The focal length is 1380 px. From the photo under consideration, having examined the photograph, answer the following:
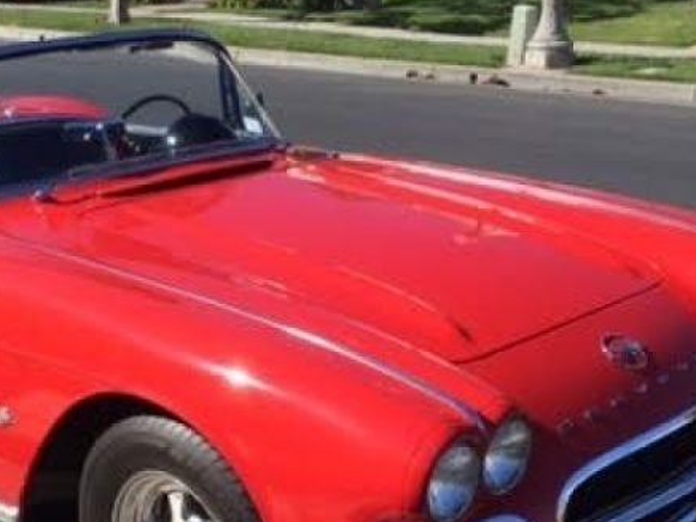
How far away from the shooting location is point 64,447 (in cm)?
328

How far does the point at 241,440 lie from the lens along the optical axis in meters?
2.75

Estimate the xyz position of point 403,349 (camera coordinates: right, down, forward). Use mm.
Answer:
(116, 186, 2887)

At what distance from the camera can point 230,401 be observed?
2.77 metres

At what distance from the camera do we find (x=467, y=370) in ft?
9.42

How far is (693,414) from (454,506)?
2.58 feet

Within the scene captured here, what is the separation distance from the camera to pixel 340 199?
3.88m

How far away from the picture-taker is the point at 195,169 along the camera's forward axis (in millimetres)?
4057

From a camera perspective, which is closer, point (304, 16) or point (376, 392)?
point (376, 392)

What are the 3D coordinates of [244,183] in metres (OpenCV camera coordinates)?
(-0.30, -0.22, 4.02)

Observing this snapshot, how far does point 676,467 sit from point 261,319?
1050 millimetres

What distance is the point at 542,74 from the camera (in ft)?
48.9

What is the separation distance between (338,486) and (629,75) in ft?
40.4

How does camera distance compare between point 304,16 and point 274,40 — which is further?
point 304,16

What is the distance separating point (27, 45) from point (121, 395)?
1.56 meters

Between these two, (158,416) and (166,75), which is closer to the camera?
(158,416)

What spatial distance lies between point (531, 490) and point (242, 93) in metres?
2.13

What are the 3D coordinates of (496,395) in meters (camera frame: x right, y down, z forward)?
(0.29, 0.27, 2.73)

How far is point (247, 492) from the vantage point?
2800 mm

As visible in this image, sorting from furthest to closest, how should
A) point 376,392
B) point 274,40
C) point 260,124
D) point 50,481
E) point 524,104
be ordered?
point 274,40, point 524,104, point 260,124, point 50,481, point 376,392

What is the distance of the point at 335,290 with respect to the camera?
3.17m

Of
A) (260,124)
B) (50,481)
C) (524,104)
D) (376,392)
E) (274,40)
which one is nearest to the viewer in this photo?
(376,392)

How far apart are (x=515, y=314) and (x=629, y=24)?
16.3 m
